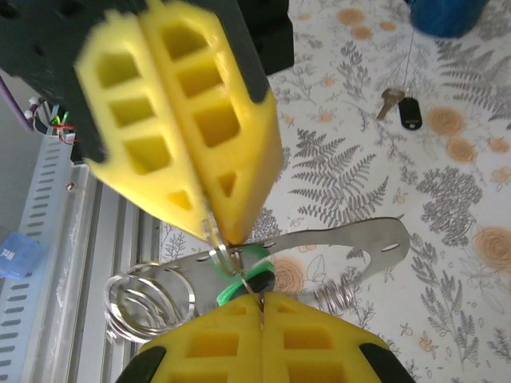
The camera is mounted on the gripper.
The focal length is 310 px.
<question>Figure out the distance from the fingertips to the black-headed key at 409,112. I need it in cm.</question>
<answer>33.2 centimeters</answer>
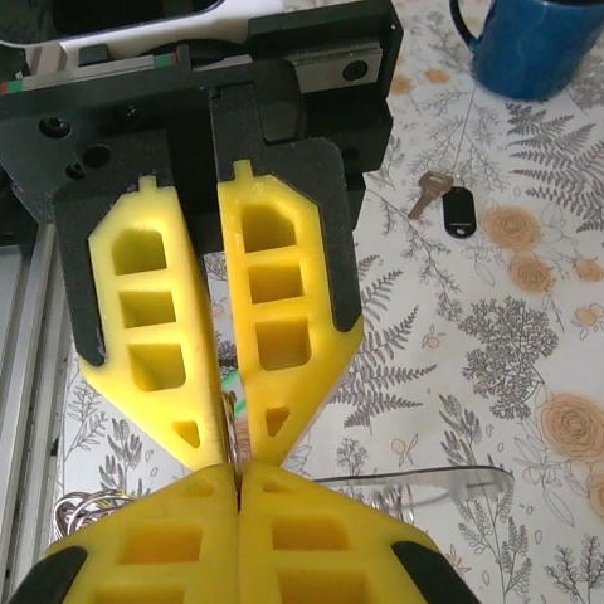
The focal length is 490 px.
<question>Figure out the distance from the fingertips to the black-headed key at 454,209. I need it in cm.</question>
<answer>33.6 centimeters</answer>
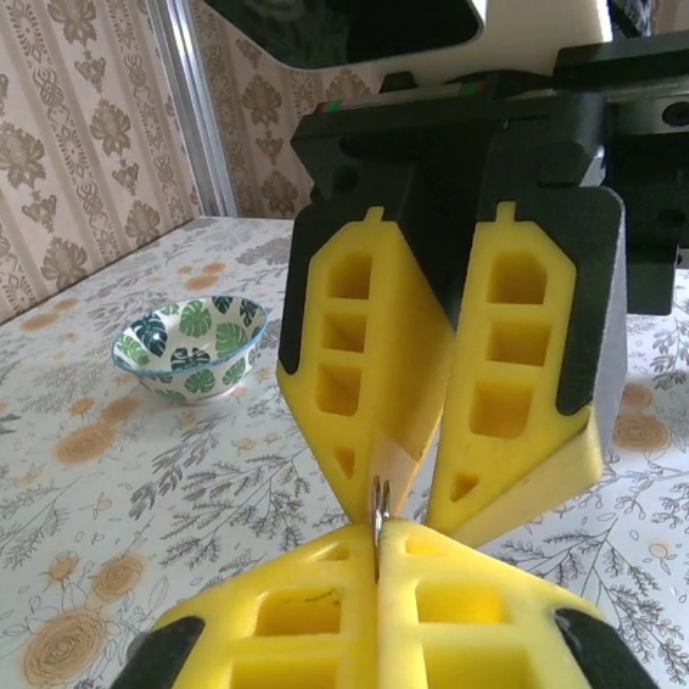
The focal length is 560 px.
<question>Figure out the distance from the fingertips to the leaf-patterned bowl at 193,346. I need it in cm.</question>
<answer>43.3 centimeters</answer>
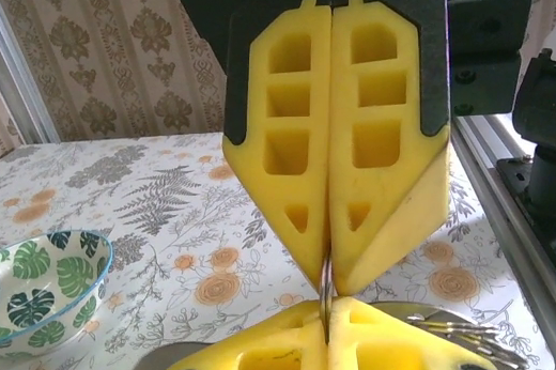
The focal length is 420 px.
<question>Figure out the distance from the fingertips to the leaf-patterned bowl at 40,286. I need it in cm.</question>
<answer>37.4 centimeters</answer>
